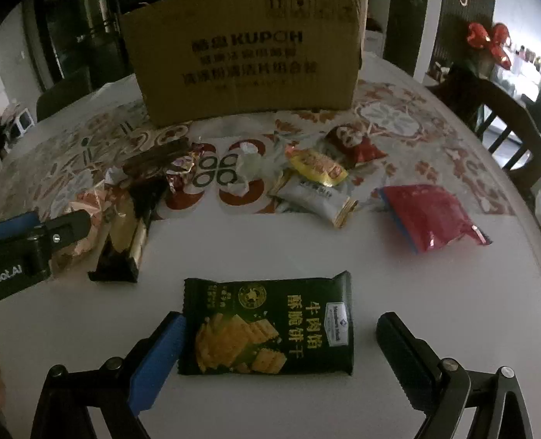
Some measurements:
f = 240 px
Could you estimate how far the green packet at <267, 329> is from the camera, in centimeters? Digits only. 9.9
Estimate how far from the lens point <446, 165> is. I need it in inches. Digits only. 7.3
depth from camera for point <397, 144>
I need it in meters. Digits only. 0.204
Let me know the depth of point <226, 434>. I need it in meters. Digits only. 0.076
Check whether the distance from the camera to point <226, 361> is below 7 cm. no
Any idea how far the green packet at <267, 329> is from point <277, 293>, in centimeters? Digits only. 1.8
